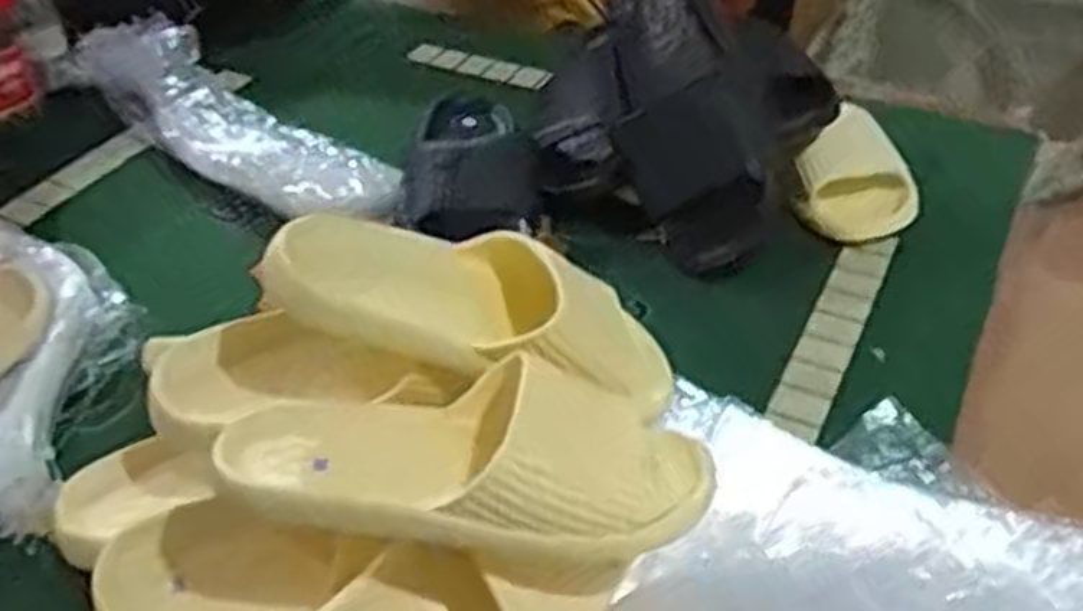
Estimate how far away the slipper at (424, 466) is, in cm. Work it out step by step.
Edges: (231, 425), (708, 504)
Real size across the view ≈ 23.9 cm
Size in pixels = √((708 − 231)² + (504 − 425)²) = 483 px
Focal length ≈ 1130 px
Depth = focal length × real size / size in pixels = 1130 × 23.9 / 483 = 55.9 cm
